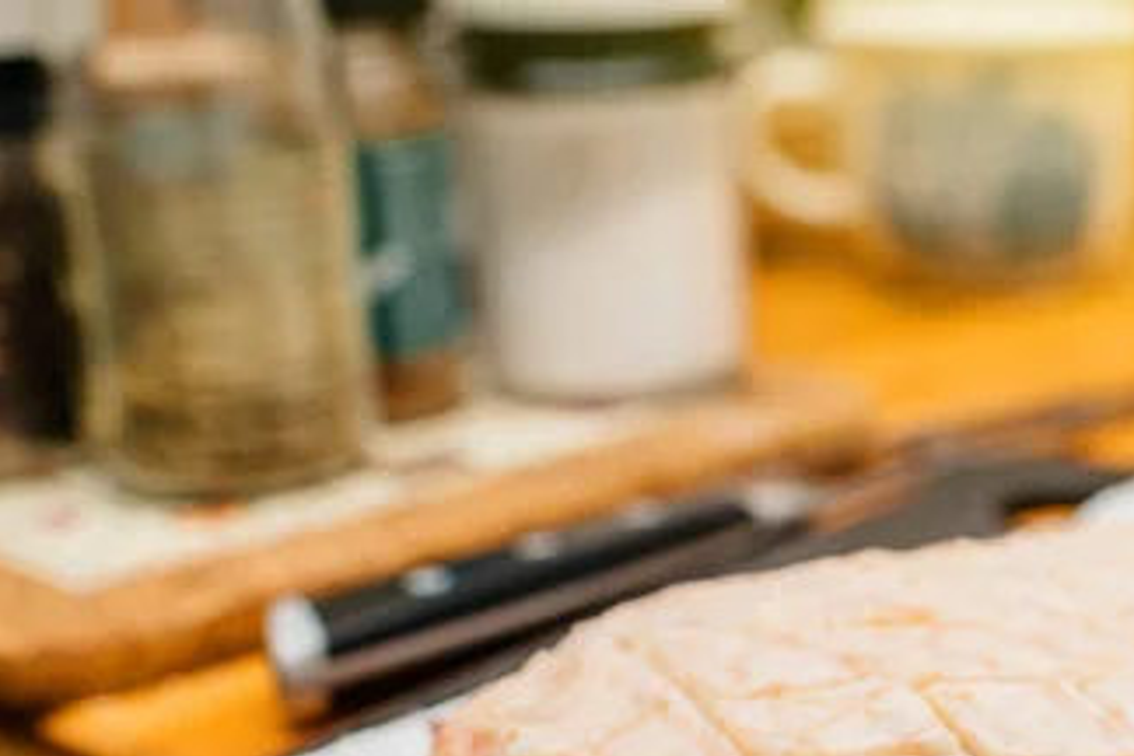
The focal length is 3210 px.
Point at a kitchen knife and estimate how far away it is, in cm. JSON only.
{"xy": [628, 558], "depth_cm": 75.8}
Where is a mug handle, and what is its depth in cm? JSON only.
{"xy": [775, 162], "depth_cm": 113.3}
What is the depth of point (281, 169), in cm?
82.4
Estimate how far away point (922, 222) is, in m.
1.077
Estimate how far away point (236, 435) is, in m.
0.832
